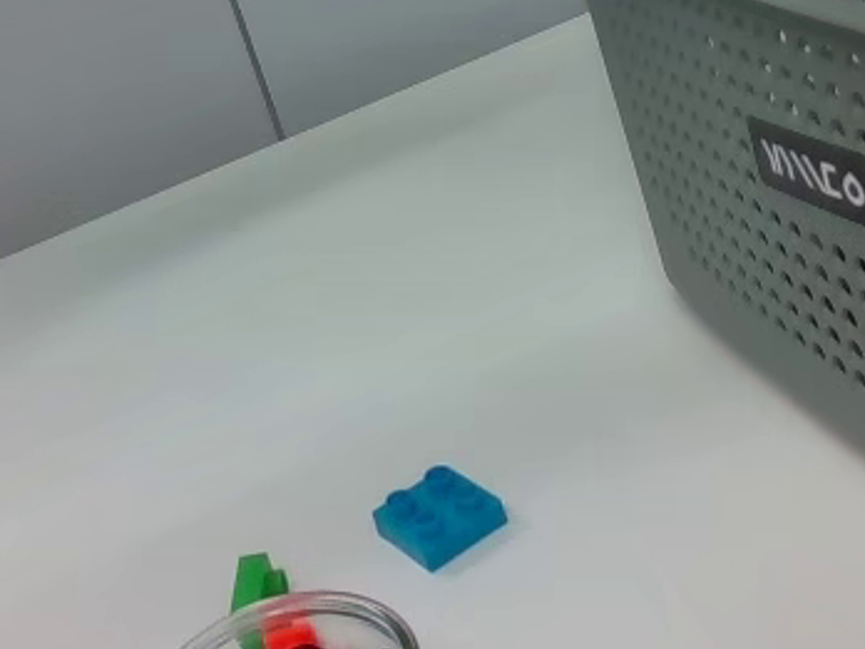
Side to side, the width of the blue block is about 3 centimetres.
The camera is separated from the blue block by 50 centimetres.
